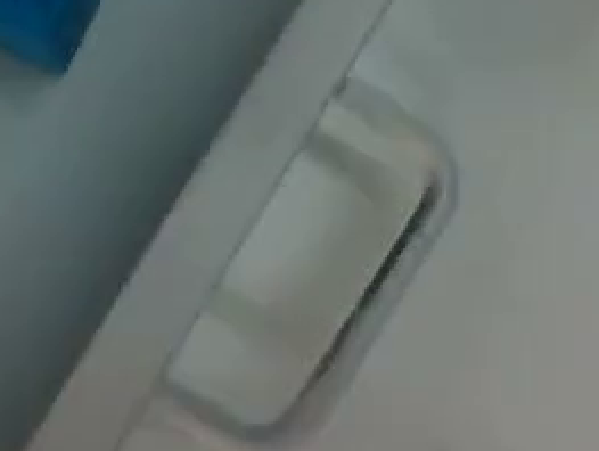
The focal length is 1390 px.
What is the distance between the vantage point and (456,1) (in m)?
0.291

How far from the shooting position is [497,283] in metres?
0.283

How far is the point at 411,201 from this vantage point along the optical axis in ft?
0.939

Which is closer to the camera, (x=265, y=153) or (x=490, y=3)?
(x=265, y=153)

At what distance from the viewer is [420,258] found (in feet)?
0.935

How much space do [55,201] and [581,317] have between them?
10.9cm

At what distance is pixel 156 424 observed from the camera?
28.4 centimetres

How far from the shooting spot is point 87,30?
0.293 m

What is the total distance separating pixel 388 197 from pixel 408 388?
3.8 centimetres

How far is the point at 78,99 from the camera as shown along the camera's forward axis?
29.2cm

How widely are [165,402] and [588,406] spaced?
3.28 inches

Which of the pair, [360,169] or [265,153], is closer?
[265,153]

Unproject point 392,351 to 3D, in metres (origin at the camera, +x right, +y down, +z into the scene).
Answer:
(0.019, 0.025, 0.283)

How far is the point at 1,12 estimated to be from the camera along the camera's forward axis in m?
0.233

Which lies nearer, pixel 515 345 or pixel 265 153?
pixel 265 153

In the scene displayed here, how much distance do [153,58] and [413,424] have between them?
0.092 meters

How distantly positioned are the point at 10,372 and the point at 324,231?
0.071 meters

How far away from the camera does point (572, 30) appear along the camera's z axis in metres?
0.289

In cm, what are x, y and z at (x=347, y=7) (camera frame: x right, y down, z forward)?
(0.8, -3.6, 22.7)

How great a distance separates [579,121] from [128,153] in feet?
0.304

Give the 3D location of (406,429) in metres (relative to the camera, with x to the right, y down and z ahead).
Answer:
(0.021, 0.040, 0.281)
